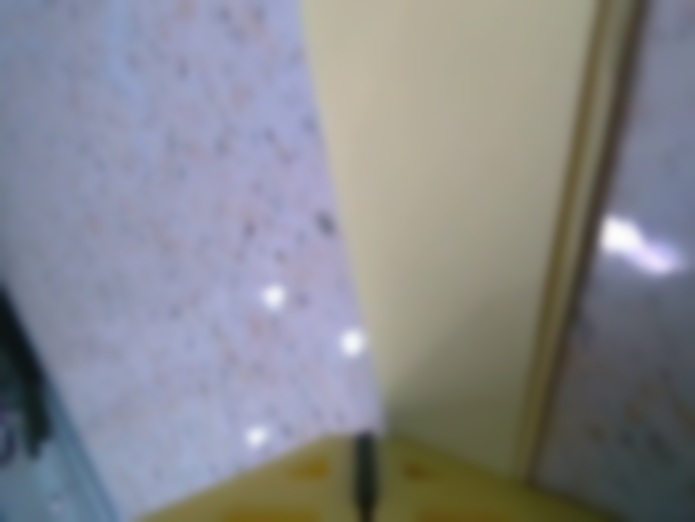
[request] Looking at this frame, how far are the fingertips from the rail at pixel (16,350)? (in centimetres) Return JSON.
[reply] {"estimate_cm": 29.6}
